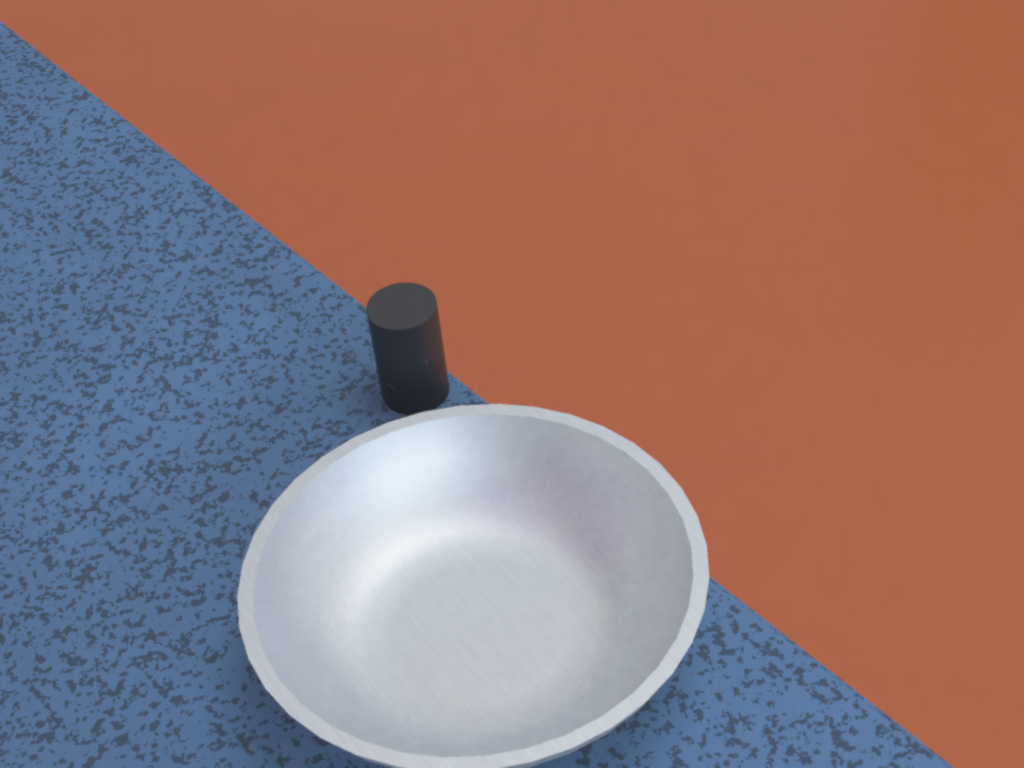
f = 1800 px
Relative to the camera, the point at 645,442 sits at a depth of 1254 mm.
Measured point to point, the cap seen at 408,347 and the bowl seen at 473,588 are 59 mm apart.
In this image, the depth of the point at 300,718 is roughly 326 mm.
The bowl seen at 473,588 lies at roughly 369 mm from the camera.
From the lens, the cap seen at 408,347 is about 397 mm away.
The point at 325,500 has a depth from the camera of 371 mm.
